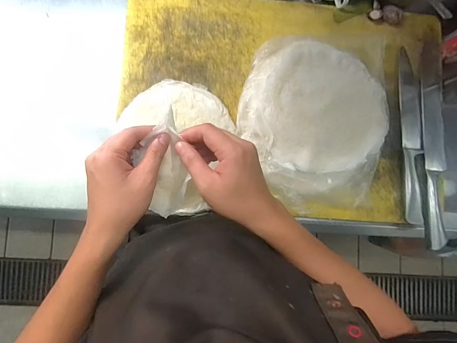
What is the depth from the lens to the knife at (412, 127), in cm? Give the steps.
Edge pixels: (405, 50), (413, 225)
Actual size parallel to the image plane: about 31.6 cm
Size in pixels = sqrt((413 - 405)^2 + (225 - 50)^2) = 175 px
Focal length: about 300 px
Distance from the camera = focal length * actual size / size in pixels = 300 * 31.6 / 175 = 54.2 cm
